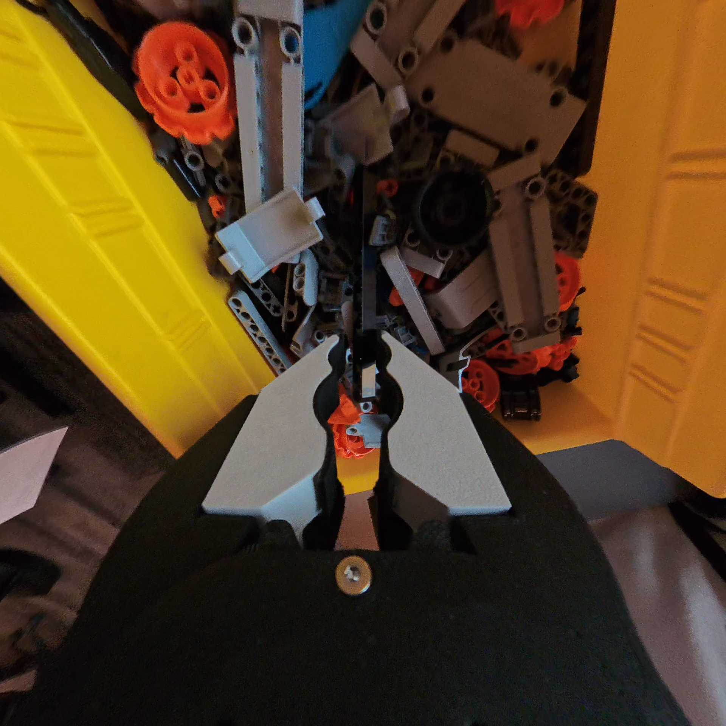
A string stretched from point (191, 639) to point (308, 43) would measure 17 cm.
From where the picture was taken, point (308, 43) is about 11 cm away.
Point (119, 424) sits 117 cm from the camera.
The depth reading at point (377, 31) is 11 cm.
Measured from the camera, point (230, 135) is 13 cm away.
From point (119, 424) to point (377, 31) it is 147 cm.
